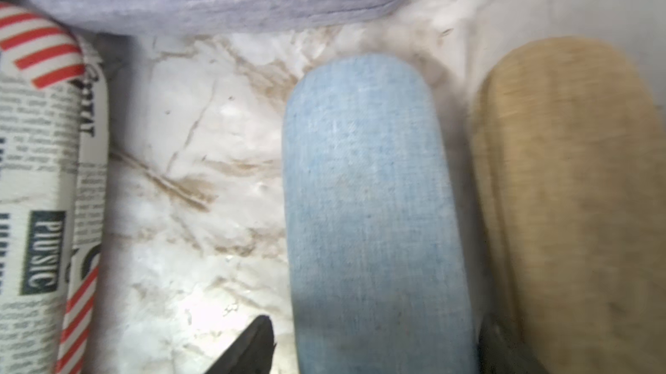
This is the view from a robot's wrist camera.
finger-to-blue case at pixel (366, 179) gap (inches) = 1.9
